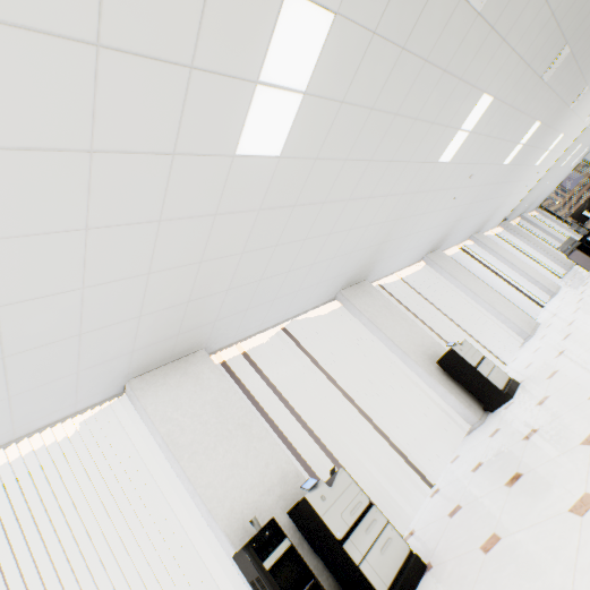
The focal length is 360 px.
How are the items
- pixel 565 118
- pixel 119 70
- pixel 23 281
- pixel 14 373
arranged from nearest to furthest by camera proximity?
pixel 119 70, pixel 23 281, pixel 14 373, pixel 565 118

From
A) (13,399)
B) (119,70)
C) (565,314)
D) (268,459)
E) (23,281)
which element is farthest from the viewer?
(565,314)

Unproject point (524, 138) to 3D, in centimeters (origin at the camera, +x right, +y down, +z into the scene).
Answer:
(501, -342, 827)

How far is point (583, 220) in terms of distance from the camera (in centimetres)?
889

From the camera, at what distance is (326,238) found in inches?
184

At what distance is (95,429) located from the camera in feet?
12.9

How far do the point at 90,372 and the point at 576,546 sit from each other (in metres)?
3.55

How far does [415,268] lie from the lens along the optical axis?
386 inches

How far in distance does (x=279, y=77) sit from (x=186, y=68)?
715mm

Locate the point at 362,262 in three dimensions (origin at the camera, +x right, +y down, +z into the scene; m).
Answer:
(1.16, -0.57, 6.39)

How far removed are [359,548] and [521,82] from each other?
657 cm

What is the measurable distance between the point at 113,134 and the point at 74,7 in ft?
1.83

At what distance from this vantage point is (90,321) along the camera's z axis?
2.71 metres

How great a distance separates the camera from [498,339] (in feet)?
29.3

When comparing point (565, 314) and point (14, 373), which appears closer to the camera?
point (14, 373)

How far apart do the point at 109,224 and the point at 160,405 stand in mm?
2120

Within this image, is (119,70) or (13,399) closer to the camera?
(119,70)

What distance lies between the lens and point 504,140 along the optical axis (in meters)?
7.27

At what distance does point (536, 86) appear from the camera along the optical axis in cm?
630

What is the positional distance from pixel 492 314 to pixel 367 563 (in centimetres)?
744

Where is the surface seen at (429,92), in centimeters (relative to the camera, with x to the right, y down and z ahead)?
(142, -215, 395)

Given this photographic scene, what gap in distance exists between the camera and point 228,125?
2.38m

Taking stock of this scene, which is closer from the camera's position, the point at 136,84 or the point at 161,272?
the point at 136,84
